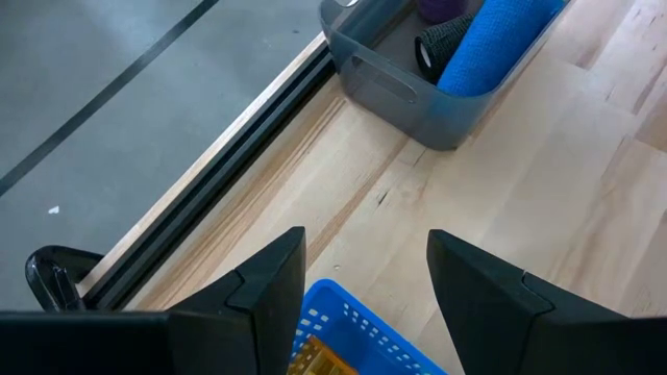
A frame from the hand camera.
1. What is the depth value of the blue roll at pixel (490, 43)? Answer in centimetres. Roughly is fine. Number only.
23
2. Horizontal and vertical move so the jaws point at the blue roll at pixel (490, 43)? Answer in centimetres. Roughly is fine.
right by 10, up by 7
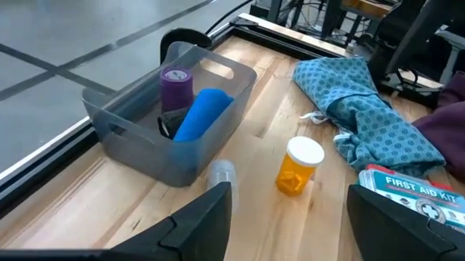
3. What is the depth value of the blue roll at pixel (201, 113)? Answer in centimetres. Roughly is fine. Number only.
32
